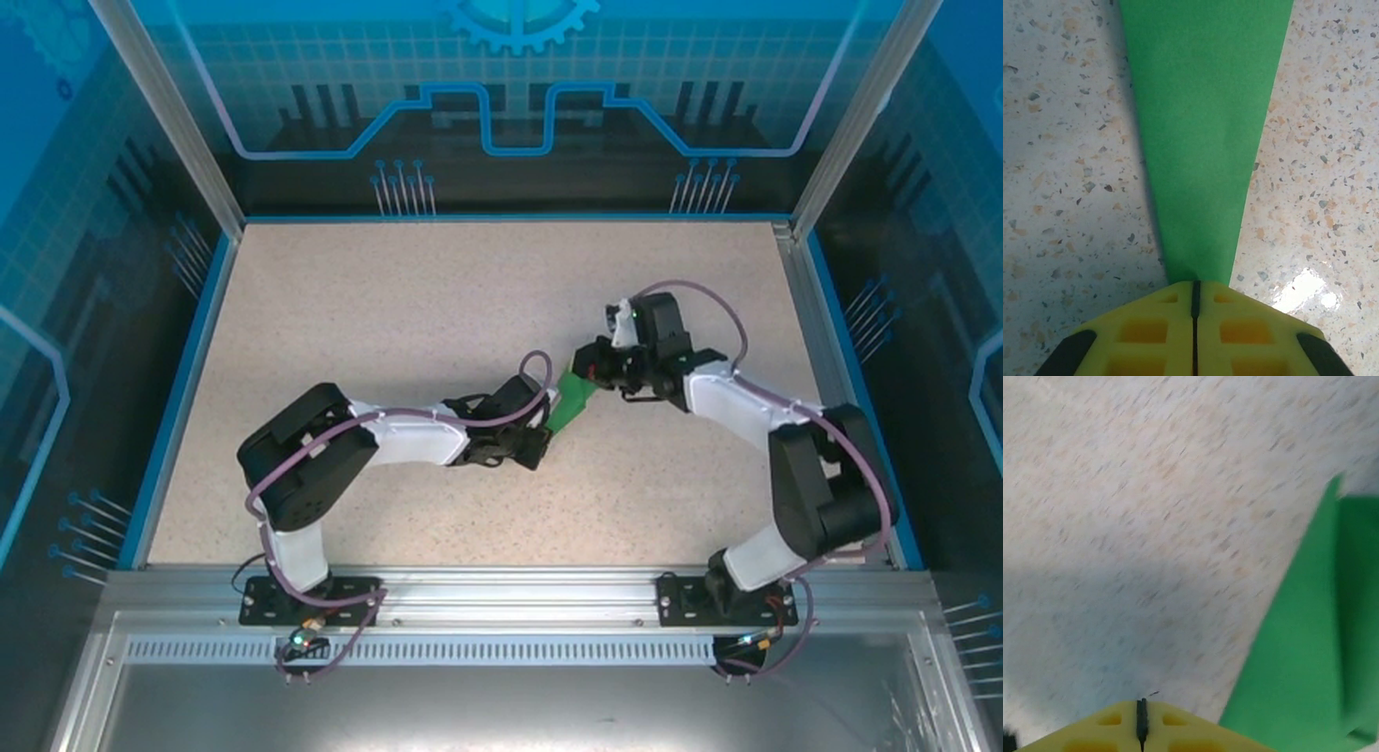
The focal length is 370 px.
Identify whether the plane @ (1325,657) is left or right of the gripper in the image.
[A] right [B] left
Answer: [A]
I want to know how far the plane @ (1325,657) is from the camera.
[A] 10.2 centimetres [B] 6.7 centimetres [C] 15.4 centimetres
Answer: [C]
